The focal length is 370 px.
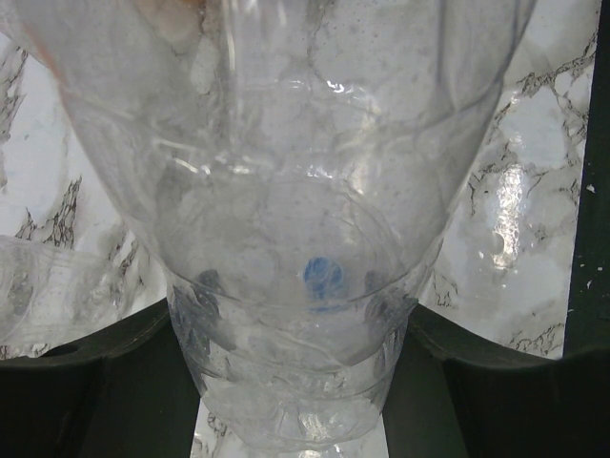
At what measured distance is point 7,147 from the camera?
13.66 inches

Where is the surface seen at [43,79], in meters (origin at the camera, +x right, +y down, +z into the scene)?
(-0.255, -0.148, 0.356)

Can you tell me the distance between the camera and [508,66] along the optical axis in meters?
0.26

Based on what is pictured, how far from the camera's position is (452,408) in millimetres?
62

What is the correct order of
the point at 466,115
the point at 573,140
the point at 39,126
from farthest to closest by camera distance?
1. the point at 39,126
2. the point at 466,115
3. the point at 573,140

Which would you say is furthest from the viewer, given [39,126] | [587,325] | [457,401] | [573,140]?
[39,126]

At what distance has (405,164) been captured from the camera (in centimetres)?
27.4

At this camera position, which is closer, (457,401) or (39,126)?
(457,401)

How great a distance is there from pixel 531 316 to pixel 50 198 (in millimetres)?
381

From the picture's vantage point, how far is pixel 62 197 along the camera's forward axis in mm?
320

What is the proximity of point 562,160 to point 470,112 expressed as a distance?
7.2cm

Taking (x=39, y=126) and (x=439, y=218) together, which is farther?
(x=39, y=126)

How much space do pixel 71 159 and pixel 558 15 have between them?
400 mm

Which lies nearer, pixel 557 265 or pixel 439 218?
pixel 557 265

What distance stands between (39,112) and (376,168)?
0.32 meters

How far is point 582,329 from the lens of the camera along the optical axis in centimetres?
21.7

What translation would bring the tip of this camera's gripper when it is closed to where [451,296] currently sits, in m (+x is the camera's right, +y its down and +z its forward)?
(0.097, 0.021, 0.086)

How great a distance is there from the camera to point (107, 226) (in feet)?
0.99

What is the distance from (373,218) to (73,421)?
23.0cm

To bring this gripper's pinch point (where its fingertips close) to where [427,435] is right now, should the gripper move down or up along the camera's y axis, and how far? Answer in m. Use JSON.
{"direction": "down", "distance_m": 0.023}

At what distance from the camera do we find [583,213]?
0.23m

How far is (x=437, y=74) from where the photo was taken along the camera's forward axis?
28.5 cm

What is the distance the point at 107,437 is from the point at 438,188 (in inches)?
9.78

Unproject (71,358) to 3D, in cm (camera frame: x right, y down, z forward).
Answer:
(-4.3, 2.3, 6.8)

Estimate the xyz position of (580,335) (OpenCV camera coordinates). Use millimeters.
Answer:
(161, 60, 217)

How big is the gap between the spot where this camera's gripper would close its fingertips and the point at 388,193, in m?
0.15

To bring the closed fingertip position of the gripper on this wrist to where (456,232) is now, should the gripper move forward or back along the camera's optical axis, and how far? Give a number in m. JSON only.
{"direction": "forward", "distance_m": 0.093}
